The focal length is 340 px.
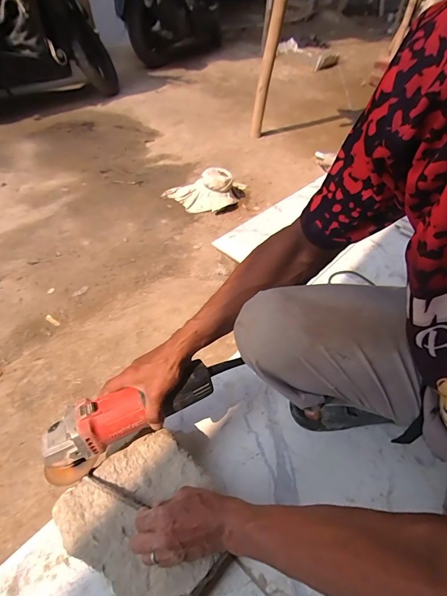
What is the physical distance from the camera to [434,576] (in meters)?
0.220

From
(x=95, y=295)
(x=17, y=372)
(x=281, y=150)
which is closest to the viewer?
(x=17, y=372)

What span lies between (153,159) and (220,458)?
1.753 m

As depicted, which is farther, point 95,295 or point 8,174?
point 8,174

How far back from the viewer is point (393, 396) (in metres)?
0.404

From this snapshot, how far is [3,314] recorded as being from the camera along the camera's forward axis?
1.064m

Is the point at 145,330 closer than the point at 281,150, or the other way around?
the point at 145,330

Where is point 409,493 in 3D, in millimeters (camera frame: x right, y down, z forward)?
(311, 329, 564)

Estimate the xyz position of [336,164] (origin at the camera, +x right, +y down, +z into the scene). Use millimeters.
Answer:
(115, -136, 344)

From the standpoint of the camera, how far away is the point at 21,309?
107.8 cm

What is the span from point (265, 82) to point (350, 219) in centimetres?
208.1

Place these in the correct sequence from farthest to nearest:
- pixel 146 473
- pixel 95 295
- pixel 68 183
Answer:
pixel 68 183
pixel 95 295
pixel 146 473

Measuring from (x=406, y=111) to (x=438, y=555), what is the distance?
30.8 centimetres

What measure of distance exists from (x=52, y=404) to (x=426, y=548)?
0.714 m

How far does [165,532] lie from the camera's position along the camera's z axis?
1.232 ft

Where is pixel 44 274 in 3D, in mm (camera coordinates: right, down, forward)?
(-641, -83, 1204)

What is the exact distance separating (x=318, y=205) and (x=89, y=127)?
2315 millimetres

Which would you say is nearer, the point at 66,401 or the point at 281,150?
the point at 66,401

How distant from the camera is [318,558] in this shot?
279 mm

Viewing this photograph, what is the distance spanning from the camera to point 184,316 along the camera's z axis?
93.4 cm

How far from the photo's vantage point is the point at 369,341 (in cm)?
37.0

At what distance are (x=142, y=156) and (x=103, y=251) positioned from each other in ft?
2.849

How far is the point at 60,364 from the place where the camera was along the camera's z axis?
85.5 centimetres
